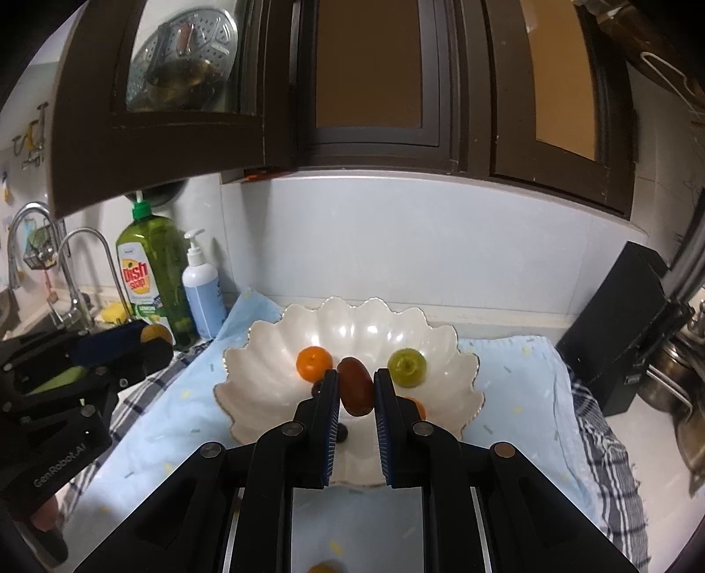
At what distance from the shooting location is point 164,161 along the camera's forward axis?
177 mm

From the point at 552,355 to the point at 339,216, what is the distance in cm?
37.5

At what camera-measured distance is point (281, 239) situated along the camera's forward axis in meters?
0.385

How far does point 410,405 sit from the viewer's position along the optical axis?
0.313 feet

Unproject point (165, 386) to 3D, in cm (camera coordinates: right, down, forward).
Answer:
(-26.9, 11.7, 30.1)

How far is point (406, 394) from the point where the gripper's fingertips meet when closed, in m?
0.209

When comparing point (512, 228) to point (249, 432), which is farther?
point (512, 228)

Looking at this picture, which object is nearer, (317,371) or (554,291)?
(317,371)

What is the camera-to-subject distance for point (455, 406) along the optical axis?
0.250 metres

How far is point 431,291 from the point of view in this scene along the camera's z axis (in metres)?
0.398

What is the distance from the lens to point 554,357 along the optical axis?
0.320 meters

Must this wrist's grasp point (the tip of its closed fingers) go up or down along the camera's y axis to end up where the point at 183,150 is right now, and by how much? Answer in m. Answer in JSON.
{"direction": "up", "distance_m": 0.186}

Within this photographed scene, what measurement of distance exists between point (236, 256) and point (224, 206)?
86 millimetres

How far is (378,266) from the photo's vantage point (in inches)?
15.34

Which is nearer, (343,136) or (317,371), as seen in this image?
(317,371)

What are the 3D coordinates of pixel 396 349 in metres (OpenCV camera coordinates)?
(0.055, 0.064, 0.367)

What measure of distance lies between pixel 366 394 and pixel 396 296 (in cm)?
30.1

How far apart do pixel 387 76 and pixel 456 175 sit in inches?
9.42

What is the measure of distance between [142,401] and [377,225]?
1.359 feet

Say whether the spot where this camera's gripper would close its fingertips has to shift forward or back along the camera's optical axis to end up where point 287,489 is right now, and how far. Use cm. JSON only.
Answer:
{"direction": "back", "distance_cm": 7.1}

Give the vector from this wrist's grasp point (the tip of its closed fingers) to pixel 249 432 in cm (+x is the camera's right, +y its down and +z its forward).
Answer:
(-9.9, 8.1, 8.4)

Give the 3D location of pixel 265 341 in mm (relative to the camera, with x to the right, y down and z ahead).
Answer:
(-119, 51, 340)

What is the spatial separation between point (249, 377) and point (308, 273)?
182 millimetres

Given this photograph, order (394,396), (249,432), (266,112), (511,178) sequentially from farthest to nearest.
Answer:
(511,178) > (266,112) > (249,432) > (394,396)

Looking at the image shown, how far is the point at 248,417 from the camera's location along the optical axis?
239mm

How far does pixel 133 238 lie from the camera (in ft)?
0.934

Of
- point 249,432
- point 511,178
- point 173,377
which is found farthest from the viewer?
point 511,178
